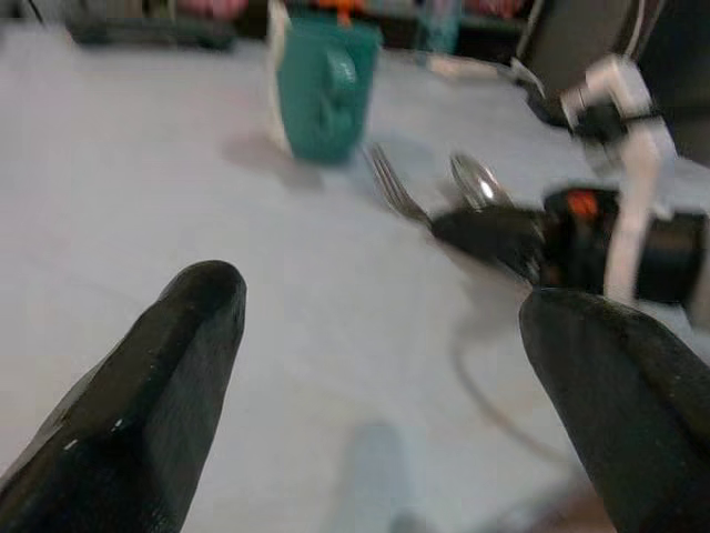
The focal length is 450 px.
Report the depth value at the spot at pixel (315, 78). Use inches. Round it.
Depth: 12 inches.
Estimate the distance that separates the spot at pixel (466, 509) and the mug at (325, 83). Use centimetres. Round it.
Just about 26 centimetres.
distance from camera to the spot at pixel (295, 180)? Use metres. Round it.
Estimated at 0.33 metres.
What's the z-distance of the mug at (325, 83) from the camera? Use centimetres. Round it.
Its depth is about 31 centimetres.
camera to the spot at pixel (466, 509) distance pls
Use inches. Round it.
6 inches from the camera.
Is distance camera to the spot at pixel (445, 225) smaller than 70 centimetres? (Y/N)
Y
